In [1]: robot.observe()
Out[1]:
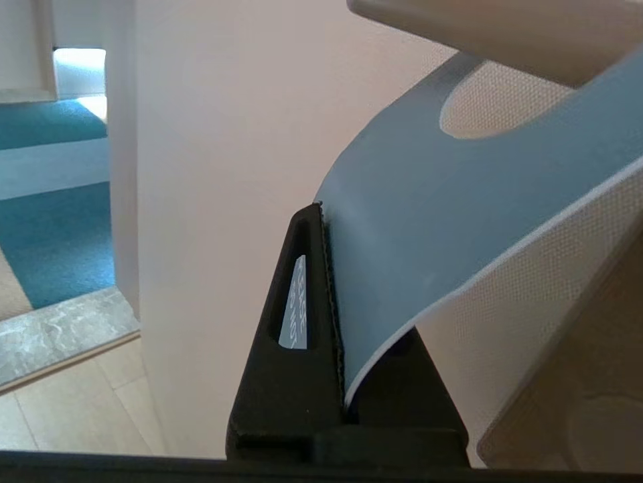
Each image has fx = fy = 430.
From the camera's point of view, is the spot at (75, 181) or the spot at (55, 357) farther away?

The spot at (75, 181).

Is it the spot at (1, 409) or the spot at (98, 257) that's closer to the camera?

The spot at (1, 409).

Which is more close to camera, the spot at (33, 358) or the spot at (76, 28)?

The spot at (33, 358).

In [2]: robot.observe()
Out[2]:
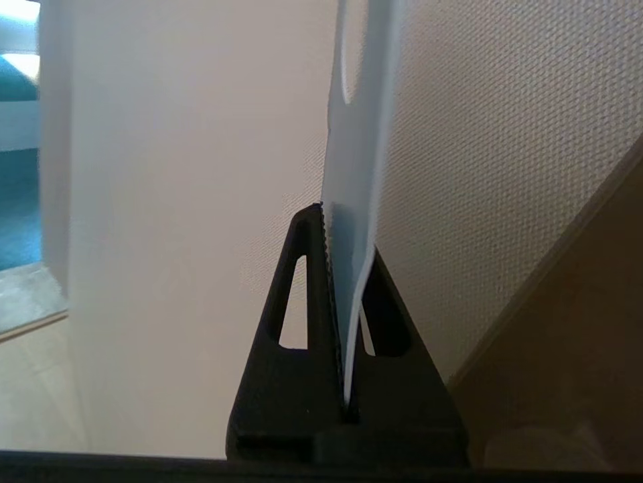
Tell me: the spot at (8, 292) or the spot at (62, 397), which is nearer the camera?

The spot at (62, 397).

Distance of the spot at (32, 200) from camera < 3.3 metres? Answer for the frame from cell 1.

Yes.

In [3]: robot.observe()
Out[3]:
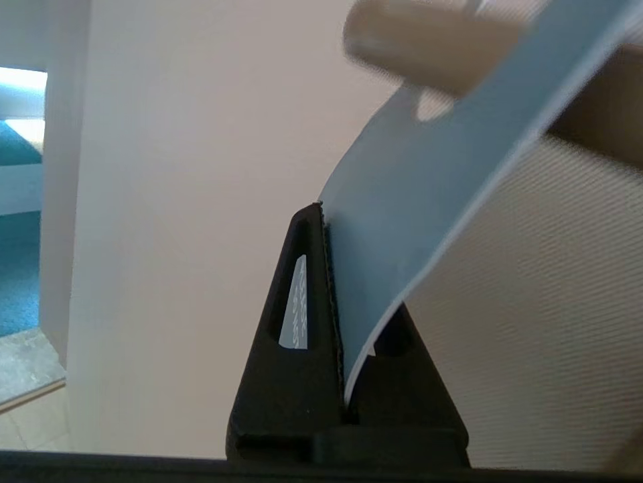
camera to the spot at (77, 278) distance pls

0.85 metres.

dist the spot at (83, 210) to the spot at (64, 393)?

0.58 metres.

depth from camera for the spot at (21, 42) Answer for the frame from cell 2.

2.43 metres.

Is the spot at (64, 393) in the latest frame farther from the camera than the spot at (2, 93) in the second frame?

No.

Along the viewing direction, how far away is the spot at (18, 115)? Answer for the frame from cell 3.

2.51 metres.

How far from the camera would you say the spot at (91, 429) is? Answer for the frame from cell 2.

0.90 metres.

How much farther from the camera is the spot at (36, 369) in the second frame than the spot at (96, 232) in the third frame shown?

0.30 metres.

